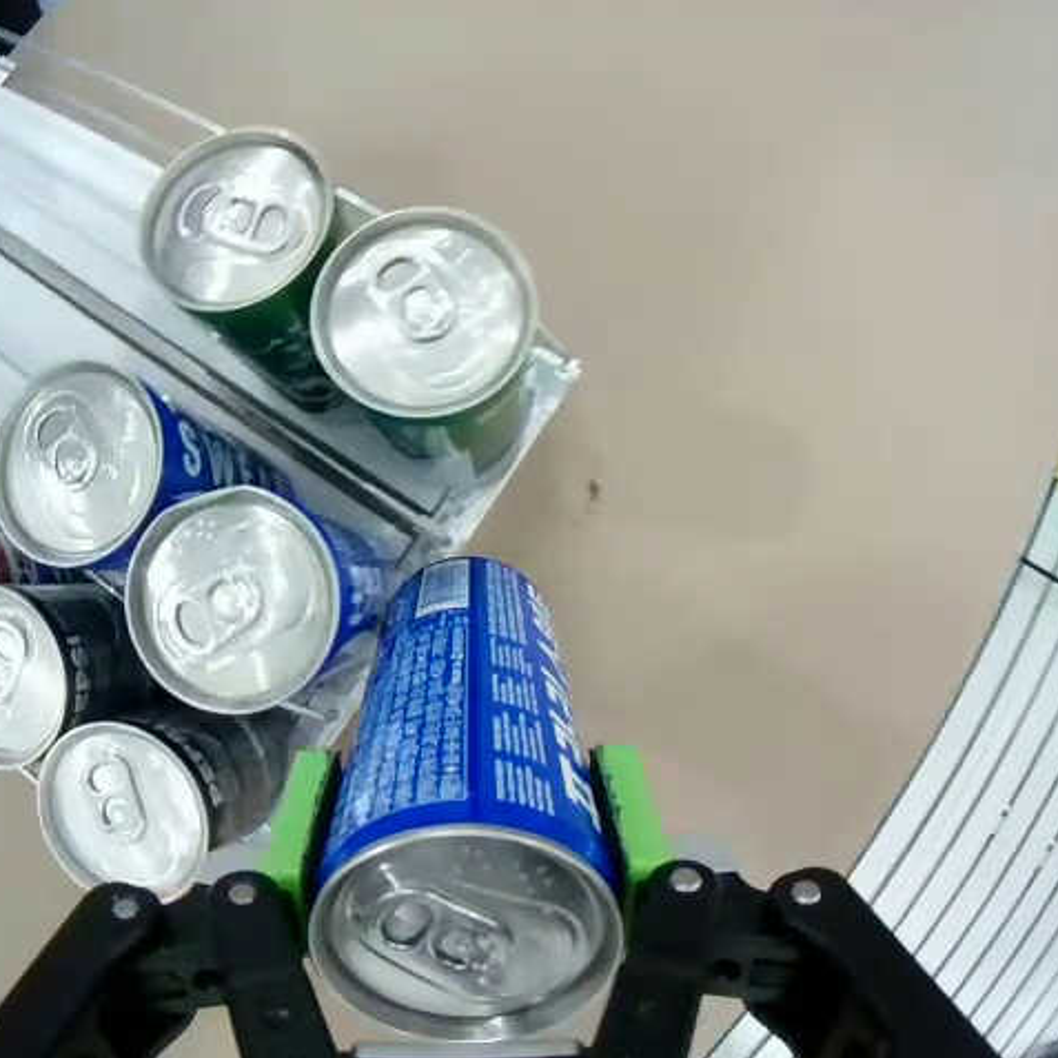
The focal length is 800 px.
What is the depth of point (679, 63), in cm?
33.0
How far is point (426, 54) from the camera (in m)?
0.333
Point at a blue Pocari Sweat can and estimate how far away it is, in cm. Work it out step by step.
Location: (466, 733)
Edge pixels: (336, 797), (595, 797)
Size in the image = 595 - 336 = 259 px
Real size ≈ 4.2 cm
Distance from the camera = focal length × real size / size in the image = 800 × 4.2 / 259 = 13.0 cm
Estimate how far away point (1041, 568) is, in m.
0.443
